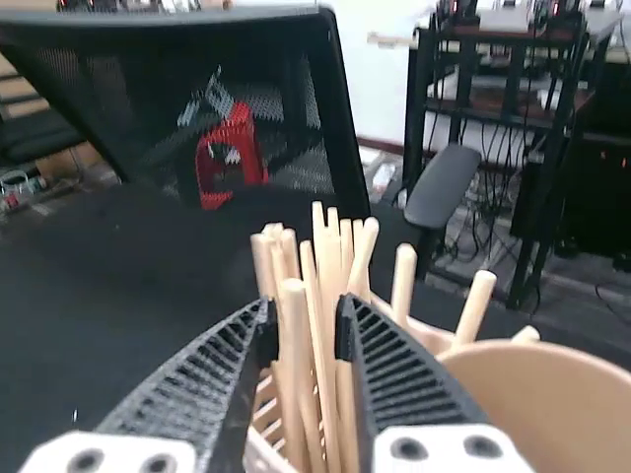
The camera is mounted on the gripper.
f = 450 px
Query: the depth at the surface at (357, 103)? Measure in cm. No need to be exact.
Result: approx. 227 cm
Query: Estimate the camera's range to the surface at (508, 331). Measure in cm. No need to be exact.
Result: approx. 36 cm
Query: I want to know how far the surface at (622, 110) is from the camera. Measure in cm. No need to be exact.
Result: approx. 126 cm
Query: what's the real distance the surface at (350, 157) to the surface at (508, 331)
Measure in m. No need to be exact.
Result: approx. 0.21 m
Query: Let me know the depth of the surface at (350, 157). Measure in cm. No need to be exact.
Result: approx. 44 cm
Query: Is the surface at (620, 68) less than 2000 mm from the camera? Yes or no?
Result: yes
